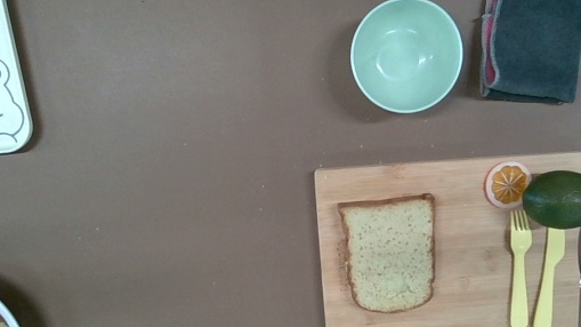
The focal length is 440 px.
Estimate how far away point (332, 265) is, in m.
0.554
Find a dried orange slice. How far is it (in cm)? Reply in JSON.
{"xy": [508, 178], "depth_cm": 52.8}
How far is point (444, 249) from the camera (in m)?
0.550
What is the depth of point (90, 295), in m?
0.572
